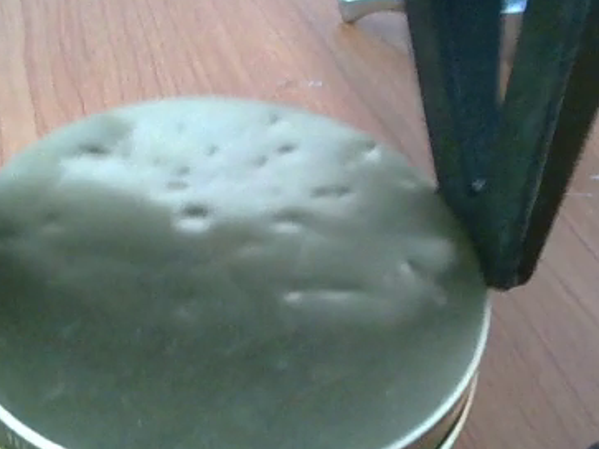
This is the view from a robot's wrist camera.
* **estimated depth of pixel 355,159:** 11.9 centimeters
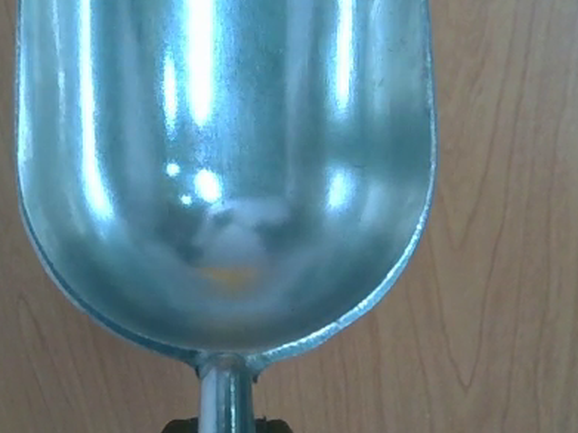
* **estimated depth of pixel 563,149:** 21.2 centimeters
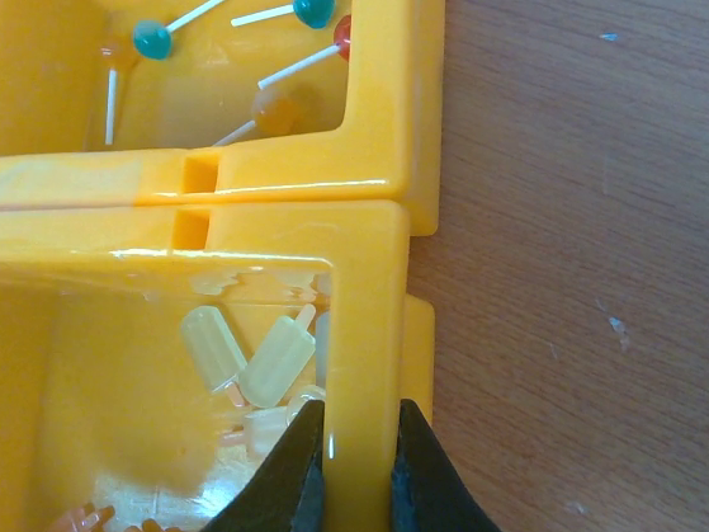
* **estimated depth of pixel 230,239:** 8.3 centimeters
